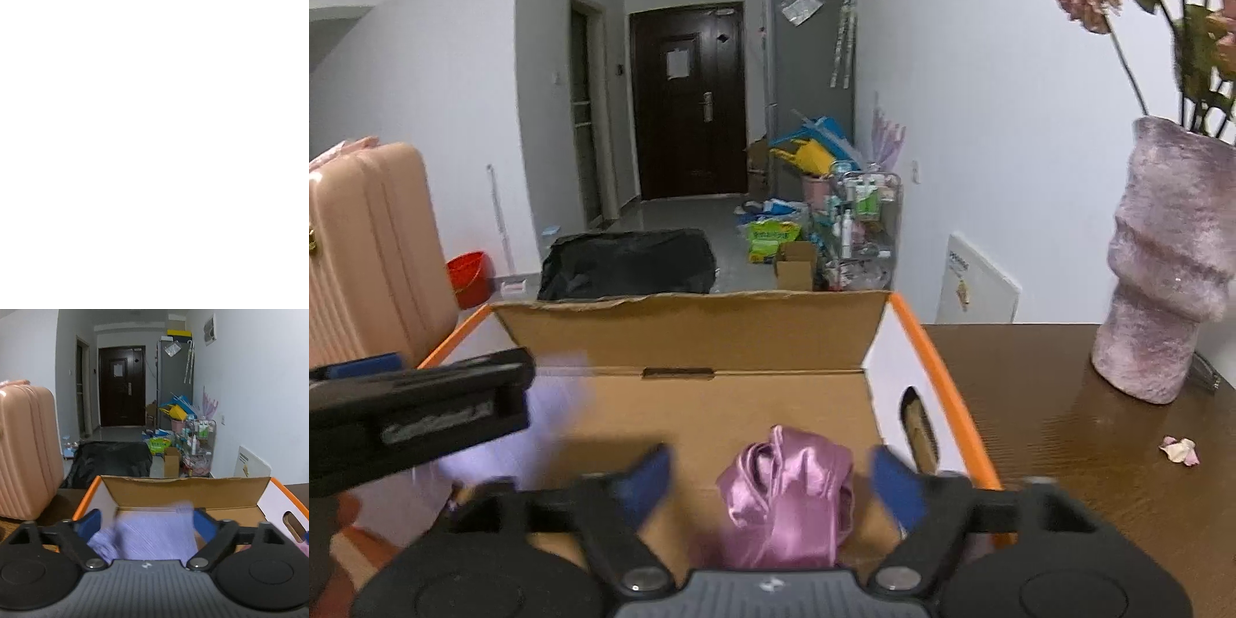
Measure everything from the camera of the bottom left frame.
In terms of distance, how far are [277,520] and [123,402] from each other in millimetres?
4502

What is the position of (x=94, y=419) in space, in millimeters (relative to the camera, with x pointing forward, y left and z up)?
(3943, 1417, 1047)

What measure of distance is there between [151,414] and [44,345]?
2.810 metres

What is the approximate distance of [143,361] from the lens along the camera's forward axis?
392.9 centimetres

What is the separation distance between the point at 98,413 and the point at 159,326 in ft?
8.928

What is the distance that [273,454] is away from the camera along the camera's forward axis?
2.854 feet

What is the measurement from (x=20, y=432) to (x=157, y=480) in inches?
9.00

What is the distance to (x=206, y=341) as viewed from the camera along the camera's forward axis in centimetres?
172.4

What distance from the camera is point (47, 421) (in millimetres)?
268

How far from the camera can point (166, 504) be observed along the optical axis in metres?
0.314

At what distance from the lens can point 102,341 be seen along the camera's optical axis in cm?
357.2

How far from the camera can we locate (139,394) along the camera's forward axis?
13.974 ft

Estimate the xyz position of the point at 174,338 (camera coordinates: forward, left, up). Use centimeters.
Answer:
(232.1, -34.7, 200.0)

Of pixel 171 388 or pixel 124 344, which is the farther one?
pixel 124 344

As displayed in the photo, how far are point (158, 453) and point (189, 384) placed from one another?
1216 millimetres

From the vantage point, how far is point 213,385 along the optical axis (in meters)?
1.748

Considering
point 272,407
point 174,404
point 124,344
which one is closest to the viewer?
point 272,407

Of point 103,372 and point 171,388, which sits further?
point 103,372

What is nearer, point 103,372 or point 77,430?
point 77,430

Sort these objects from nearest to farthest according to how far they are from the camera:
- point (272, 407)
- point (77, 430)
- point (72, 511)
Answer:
point (72, 511), point (272, 407), point (77, 430)

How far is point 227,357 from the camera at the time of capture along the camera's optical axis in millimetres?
1318

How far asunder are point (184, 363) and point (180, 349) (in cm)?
24.0

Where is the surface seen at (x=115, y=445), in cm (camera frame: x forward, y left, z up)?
(105.3, 23.2, 11.0)
